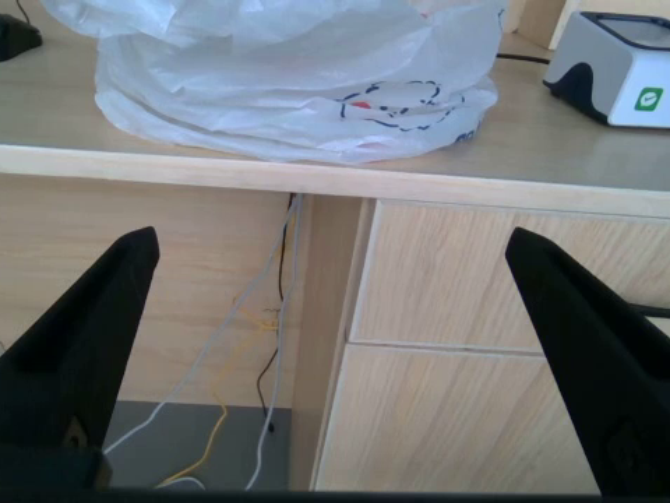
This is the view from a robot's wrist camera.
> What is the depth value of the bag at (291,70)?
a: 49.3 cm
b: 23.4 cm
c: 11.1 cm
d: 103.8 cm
b
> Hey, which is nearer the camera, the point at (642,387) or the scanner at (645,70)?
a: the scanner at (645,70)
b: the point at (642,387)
b
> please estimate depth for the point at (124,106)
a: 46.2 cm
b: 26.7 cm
b
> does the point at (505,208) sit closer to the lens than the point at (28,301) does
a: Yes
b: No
a
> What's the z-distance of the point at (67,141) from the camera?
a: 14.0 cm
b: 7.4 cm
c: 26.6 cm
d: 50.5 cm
c
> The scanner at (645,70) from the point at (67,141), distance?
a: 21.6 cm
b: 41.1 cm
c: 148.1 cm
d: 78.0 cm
b
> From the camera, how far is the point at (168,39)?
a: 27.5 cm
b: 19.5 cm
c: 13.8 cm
b
